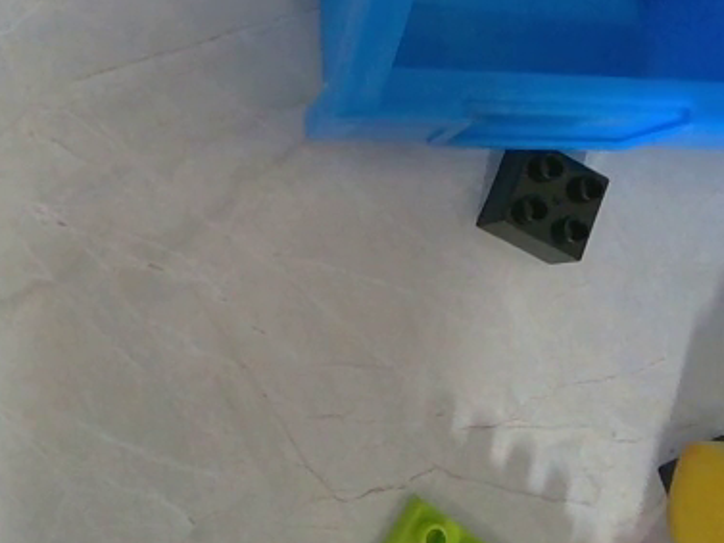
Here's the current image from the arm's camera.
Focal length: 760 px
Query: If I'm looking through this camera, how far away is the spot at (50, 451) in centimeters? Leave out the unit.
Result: 22.5
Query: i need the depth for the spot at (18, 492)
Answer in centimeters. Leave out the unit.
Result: 22.1
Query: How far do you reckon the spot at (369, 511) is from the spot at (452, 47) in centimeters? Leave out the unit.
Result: 16.2
